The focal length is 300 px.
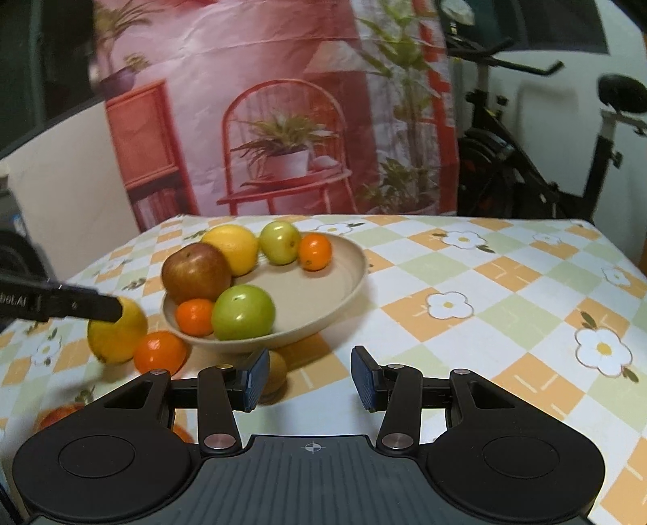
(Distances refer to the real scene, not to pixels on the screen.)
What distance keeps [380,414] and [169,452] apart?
0.13 meters

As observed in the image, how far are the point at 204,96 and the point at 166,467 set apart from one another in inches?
37.79

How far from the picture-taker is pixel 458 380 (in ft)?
0.27

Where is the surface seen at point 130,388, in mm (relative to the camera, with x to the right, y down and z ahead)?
(-55, 36, 68)

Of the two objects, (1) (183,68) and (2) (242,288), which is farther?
(1) (183,68)

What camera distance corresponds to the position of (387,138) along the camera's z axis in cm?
102.6

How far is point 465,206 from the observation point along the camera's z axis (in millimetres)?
1271

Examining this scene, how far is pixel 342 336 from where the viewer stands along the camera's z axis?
220 millimetres

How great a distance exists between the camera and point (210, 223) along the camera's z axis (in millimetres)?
574

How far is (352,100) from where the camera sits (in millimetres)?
928

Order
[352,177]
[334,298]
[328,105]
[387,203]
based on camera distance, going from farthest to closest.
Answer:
[387,203]
[352,177]
[328,105]
[334,298]

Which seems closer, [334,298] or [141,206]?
[334,298]

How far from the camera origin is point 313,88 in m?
0.87

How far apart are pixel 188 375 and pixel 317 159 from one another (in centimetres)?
88.7

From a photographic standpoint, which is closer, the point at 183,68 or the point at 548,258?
the point at 548,258

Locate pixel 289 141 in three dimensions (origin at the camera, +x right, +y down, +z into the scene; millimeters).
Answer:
(-106, -392, 915)

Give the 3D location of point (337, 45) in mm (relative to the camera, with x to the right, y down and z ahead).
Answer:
(57, -734, 827)

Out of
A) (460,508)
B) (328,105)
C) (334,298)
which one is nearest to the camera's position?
(460,508)

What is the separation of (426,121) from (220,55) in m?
0.78

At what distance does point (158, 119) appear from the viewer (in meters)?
0.73

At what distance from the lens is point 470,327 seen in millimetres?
204

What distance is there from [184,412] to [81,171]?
1.27 m

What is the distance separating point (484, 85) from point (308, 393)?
1.32m
